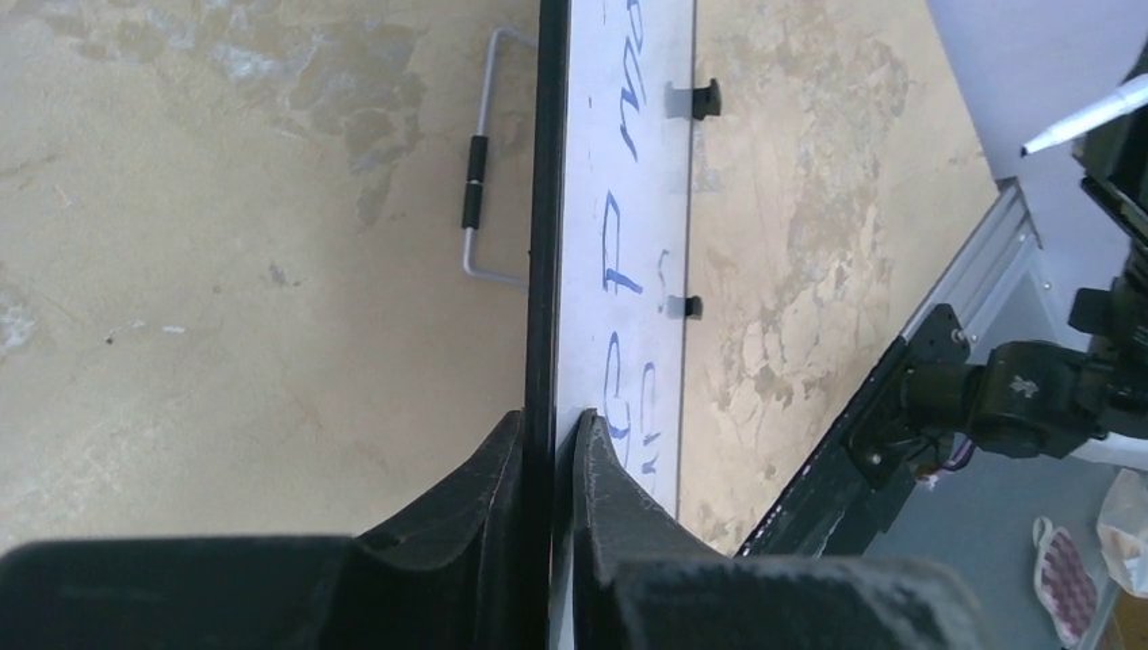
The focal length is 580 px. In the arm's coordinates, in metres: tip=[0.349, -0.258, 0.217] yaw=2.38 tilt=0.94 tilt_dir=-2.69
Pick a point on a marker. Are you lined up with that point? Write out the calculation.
Marker: pixel (1117, 102)
Going straight down, the gripper lands at: (408, 375)
Gap right in the image: about 0.203 m
Gap up in the image: about 0.108 m
Image right, in the arm's axes = (cos(yaw), sin(yaw)) = (cos(2.38), sin(2.38)) = (-0.724, 0.690)
Image up, in the arm's axes = (-sin(yaw), cos(yaw)) = (-0.690, -0.724)
Move = gap right * image right + gap up * image up = 0.203 * (-0.724, 0.690) + 0.108 * (-0.690, -0.724) = (-0.221, 0.062) m
Goal = tip + move = (0.349, -0.258) + (-0.221, 0.062) = (0.128, -0.196) m
Length of the move = sqrt((-0.221)^2 + 0.062^2) = 0.230 m
Lined up (within 0.02 m)? 0.230 >= 0.02, so no
